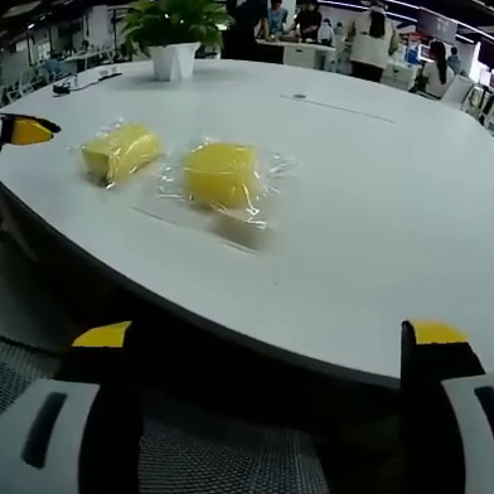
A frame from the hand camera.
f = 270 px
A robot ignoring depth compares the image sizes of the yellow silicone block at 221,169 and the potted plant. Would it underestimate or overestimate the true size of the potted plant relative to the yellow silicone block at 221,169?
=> Underestimate.
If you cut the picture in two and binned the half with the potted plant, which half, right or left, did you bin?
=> Left.
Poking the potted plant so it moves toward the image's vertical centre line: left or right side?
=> Left.
